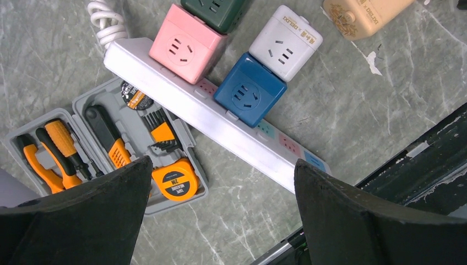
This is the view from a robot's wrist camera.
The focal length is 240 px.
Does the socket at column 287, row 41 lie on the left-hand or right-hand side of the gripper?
right
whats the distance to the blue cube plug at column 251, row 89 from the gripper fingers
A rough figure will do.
0.13 m
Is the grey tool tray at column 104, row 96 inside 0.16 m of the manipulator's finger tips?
no
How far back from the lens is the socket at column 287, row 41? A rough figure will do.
0.24 m
